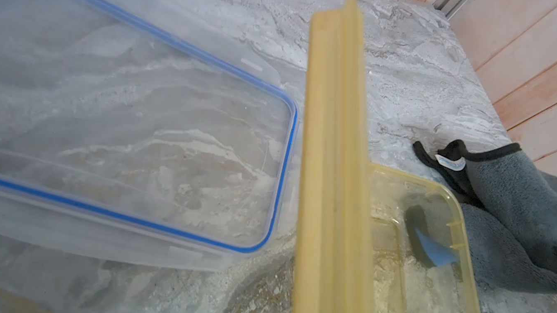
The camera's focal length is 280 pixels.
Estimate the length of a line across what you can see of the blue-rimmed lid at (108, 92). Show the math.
Actual span ≈ 15.8 cm
Opposite edges: (71, 214), (133, 15)
Span in the image = sqrt((133 - 71)^2 + (214 - 15)^2) = 208 px
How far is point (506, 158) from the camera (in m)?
0.265
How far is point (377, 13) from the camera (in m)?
0.408
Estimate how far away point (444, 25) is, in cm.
50.0
